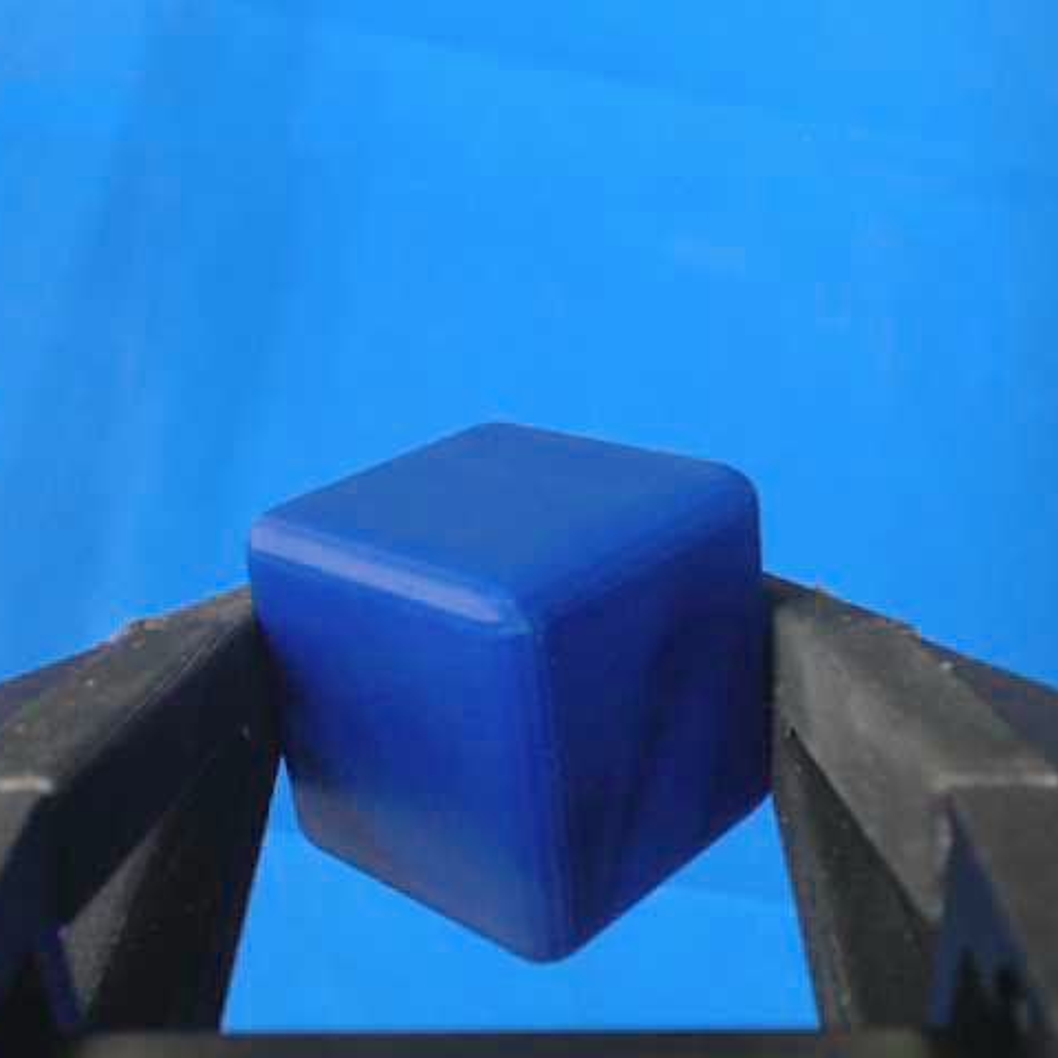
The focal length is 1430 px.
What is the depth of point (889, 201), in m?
0.498
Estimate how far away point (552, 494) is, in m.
0.130
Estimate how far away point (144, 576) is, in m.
0.413
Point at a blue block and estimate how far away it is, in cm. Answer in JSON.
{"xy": [512, 618], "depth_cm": 11.2}
